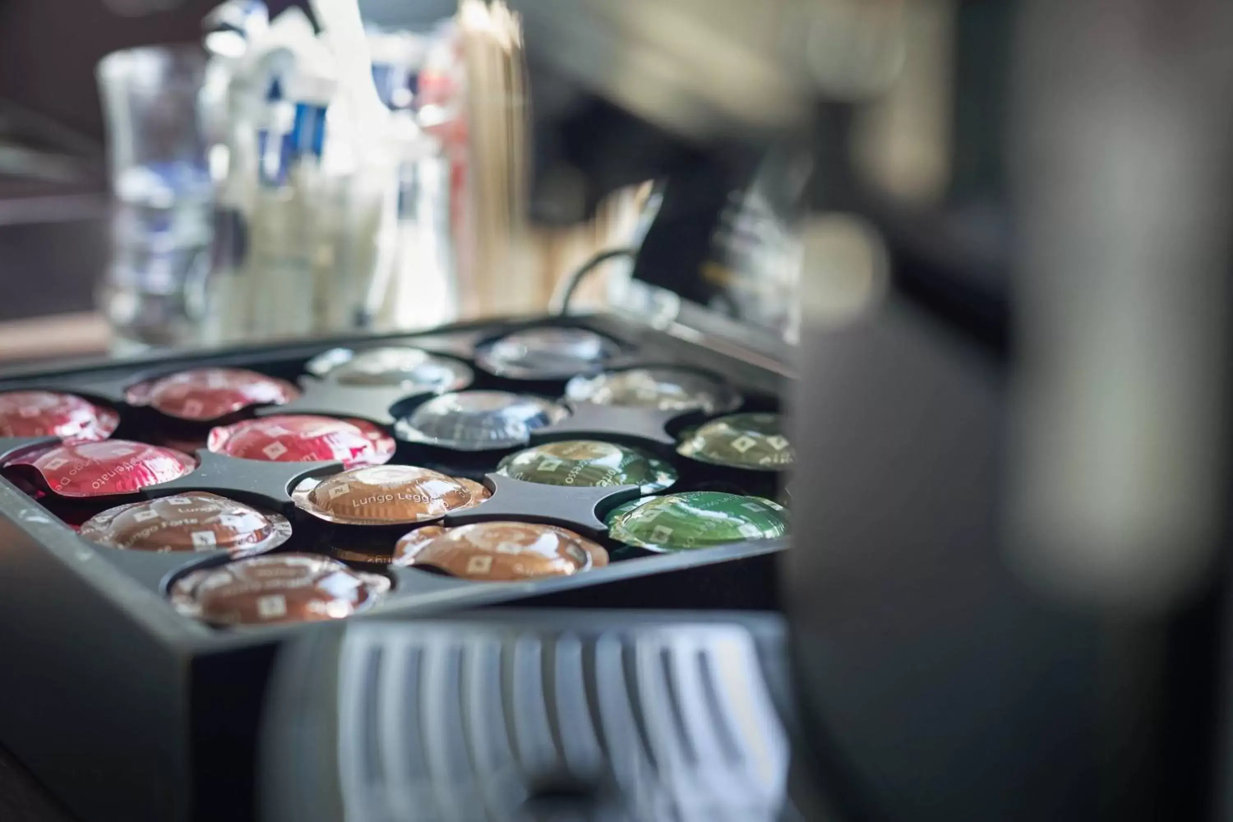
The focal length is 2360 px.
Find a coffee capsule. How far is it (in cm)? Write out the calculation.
Position in the image: (275, 590)
Edges: (172, 595), (389, 585)
Apparent size = √((389 - 172)² + (595 - 585)²) = 217 px
Real size ≈ 5.1 cm
Depth = focal length · real size / apparent size = 2360 · 5.1 / 217 = 55.5 cm
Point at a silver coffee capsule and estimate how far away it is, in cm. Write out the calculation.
Position in the image: (479, 420)
Edges: (395, 428), (567, 412)
Apparent size = √((567 - 395)² + (428 - 412)²) = 173 px
Real size ≈ 5.1 cm
Depth = focal length · real size / apparent size = 2360 · 5.1 / 173 = 69.6 cm
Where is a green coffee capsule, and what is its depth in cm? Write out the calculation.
Position in the image: (588, 466)
Edges: (501, 461), (676, 472)
Apparent size = √((676 - 501)² + (472 - 461)²) = 175 px
Real size ≈ 4.9 cm
Depth = focal length · real size / apparent size = 2360 · 4.9 / 175 = 66.1 cm
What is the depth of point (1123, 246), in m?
0.432
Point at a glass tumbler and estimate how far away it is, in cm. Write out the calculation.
Position in the image: (155, 195)
Edges: (155, 47), (155, 345)
Apparent size = 345 - 47 = 298 px
Real size ≈ 11.6 cm
Depth = focal length · real size / apparent size = 2360 · 11.6 / 298 = 91.9 cm
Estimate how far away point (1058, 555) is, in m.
0.444
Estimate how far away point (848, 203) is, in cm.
46.7
